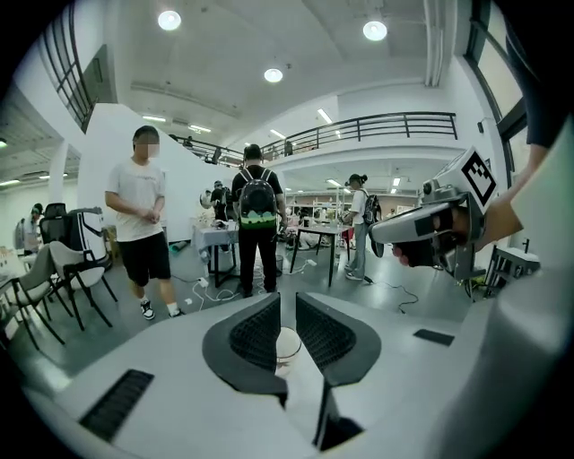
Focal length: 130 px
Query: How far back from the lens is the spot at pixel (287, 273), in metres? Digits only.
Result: 2.463
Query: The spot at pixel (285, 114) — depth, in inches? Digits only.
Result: 218.1
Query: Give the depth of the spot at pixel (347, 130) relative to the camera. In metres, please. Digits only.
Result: 3.840
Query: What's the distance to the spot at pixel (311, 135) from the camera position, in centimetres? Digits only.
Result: 479.3
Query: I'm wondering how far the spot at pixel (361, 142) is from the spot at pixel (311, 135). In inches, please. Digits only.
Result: 91.7
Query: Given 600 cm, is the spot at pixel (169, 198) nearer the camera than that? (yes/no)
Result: yes
